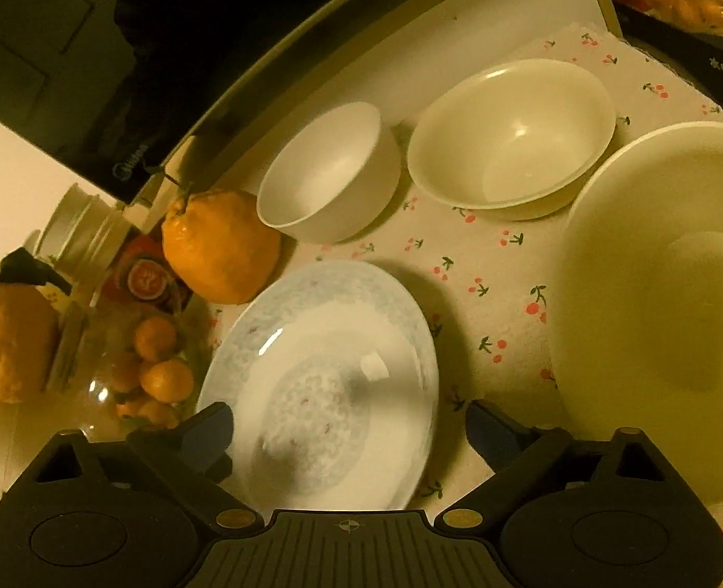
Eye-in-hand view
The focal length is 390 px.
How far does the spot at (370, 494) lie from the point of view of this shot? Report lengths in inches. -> 6.5in
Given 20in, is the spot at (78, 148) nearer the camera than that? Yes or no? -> Yes
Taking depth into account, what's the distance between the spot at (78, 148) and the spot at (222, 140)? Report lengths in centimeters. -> 12.9cm
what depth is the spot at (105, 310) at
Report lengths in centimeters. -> 27.4cm
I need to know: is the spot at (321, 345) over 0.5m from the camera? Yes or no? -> No
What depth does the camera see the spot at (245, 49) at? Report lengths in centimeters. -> 21.0cm
